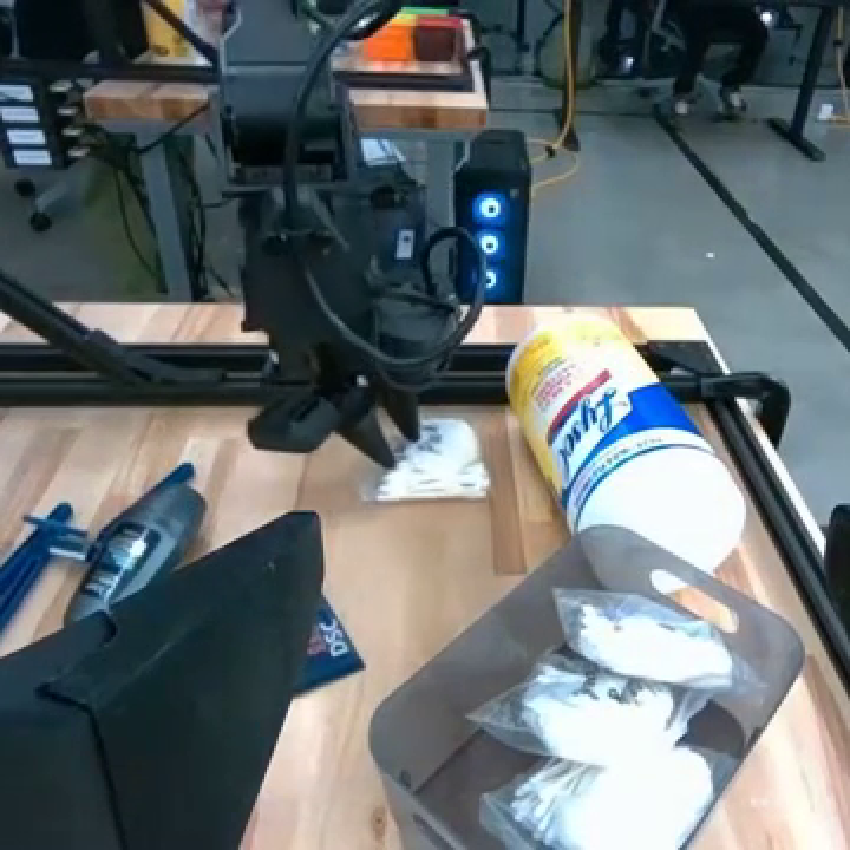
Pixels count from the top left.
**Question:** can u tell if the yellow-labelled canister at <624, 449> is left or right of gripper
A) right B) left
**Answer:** A

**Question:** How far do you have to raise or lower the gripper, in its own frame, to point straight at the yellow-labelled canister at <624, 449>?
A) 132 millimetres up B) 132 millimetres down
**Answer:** B

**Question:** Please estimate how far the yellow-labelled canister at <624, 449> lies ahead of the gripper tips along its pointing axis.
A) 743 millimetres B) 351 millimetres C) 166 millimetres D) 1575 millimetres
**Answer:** B

